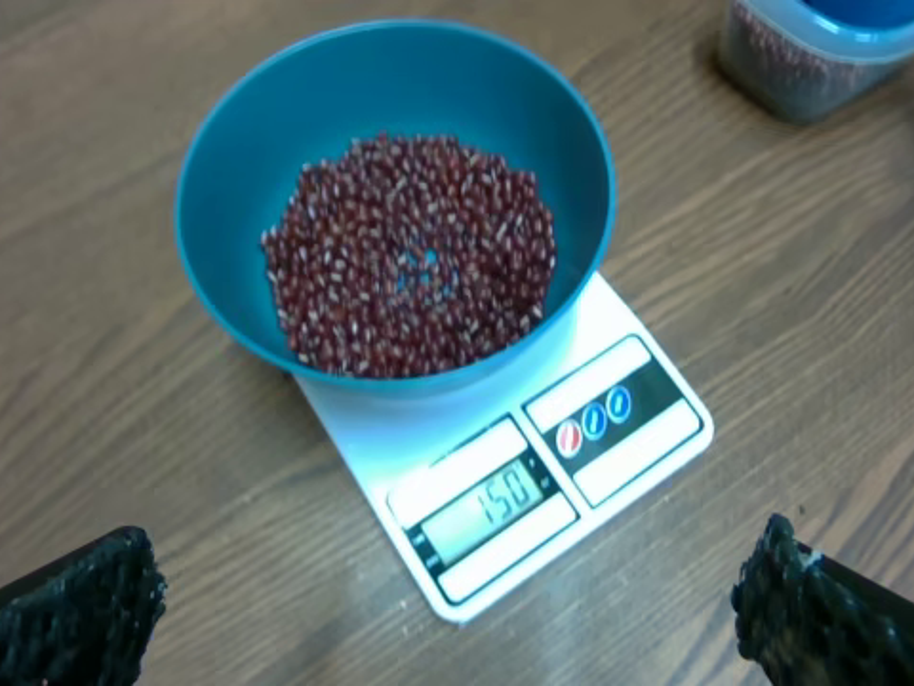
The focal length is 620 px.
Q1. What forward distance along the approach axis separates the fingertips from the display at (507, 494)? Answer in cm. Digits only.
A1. 14.5

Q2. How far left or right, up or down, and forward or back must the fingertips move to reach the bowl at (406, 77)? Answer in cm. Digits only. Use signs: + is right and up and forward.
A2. (-2.5, 5.8, 23.9)

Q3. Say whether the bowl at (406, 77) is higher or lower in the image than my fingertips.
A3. higher

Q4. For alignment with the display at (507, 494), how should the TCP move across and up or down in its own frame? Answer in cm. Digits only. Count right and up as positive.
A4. (2.1, -10.7)

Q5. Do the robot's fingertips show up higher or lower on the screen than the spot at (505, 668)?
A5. higher

